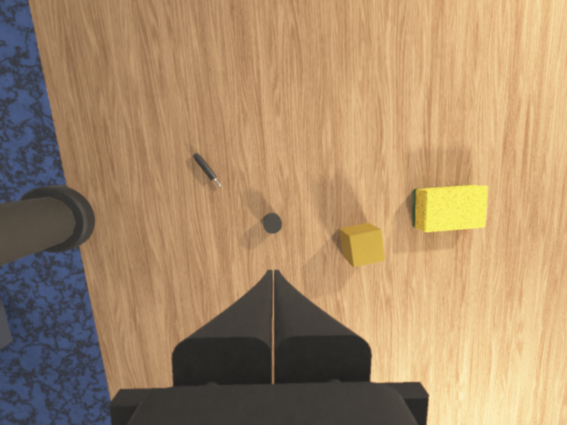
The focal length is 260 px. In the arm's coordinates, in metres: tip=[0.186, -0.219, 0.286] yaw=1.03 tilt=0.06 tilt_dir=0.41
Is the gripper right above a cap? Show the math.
Cap: pixel (272, 223)
Where the gripper would land: (266, 222)
Gap right in the picture ≈ 0.008 m
Gap up in the picture ≈ -0.002 m
Picture right, in the arm's axes = (cos(yaw), sin(yaw)) = (cos(1.03), sin(1.03)) = (0.515, 0.857)
Picture up, in the arm's axes = (-sin(yaw), cos(yaw)) = (-0.857, 0.515)
Move = gap right × picture right + gap up × picture up = 0.008 × (0.515, 0.857) + (-0.002) × (-0.857, 0.515) = (0.006, 0.006) m
New position = tip + move = (0.186, -0.219) + (0.006, 0.006) = (0.192, -0.213) m
Length of the move = √(0.006² + 0.006²) = 0.008 m
Lined up (within 0.02 m)? 0.008 < 0.02, so yes
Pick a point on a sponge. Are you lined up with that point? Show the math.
Sponge: pixel (449, 207)
Where the gripper would land: (266, 222)
Gap right in the picture ≈ 0.261 m
Gap up in the picture ≈ 0.020 m
Picture right, in the arm's axes = (cos(yaw), sin(yaw)) = (cos(1.03), sin(1.03)) = (0.515, 0.857)
Picture up, in the arm's axes = (-sin(yaw), cos(yaw)) = (-0.857, 0.515)
Move = gap right × picture right + gap up × picture up = 0.261 × (0.515, 0.857) + 0.020 × (-0.857, 0.515) = (0.117, 0.234) m
New position = tip + move = (0.186, -0.219) + (0.117, 0.234) = (0.303, 0.015) m
Length of the move = √(0.117² + 0.234²) = 0.262 m
Lined up (within 0.02 m)? 0.262 ≥ 0.02, so no
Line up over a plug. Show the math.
Plug: pixel (205, 168)
Where the gripper would land: (266, 222)
Gap right in the picture ≈ -0.082 m
Gap up in the picture ≈ 0.073 m
Picture right, in the arm's axes = (cos(yaw), sin(yaw)) = (cos(1.03), sin(1.03)) = (0.515, 0.857)
Picture up, in the arm's axes = (-sin(yaw), cos(yaw)) = (-0.857, 0.515)
Move = gap right × picture right + gap up × picture up = -0.082 × (0.515, 0.857) + 0.073 × (-0.857, 0.515) = (-0.105, -0.033) m
New position = tip + move = (0.186, -0.219) + (-0.105, -0.033) = (0.081, -0.252) m
Length of the move = √((-0.105)² + (-0.033)²) = 0.110 m
Lined up before moving (within 0.02 m)? 0.110 ≥ 0.02, so no
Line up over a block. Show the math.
Block: pixel (362, 244)
Where the gripper would land: (266, 222)
Gap right in the picture ≈ 0.131 m
Gap up in the picture ≈ -0.028 m
Picture right, in the arm's axes = (cos(yaw), sin(yaw)) = (cos(1.03), sin(1.03)) = (0.515, 0.857)
Picture up, in the arm's axes = (-sin(yaw), cos(yaw)) = (-0.857, 0.515)
Move = gap right × picture right + gap up × picture up = 0.131 × (0.515, 0.857) + (-0.028) × (-0.857, 0.515) = (0.091, 0.098) m
New position = tip + move = (0.186, -0.219) + (0.091, 0.098) = (0.277, -0.121) m
Length of the move = √(0.091² + 0.098²) = 0.134 m
Lined up before moving (within 0.02 m)? 0.134 ≥ 0.02, so no
